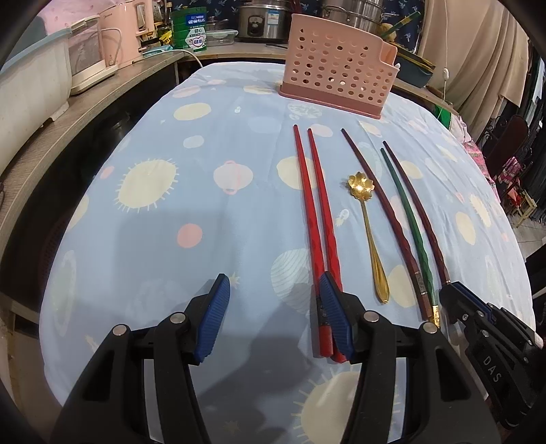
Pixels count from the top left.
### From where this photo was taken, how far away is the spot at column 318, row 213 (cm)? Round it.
17 centimeters

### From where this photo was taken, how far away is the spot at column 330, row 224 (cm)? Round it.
16 centimeters

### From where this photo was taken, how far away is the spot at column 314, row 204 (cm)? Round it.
17 centimeters

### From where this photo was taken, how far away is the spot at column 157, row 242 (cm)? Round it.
13 centimeters

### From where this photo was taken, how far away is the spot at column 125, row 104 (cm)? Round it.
39 centimeters

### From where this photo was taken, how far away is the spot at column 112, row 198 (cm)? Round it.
15 centimeters

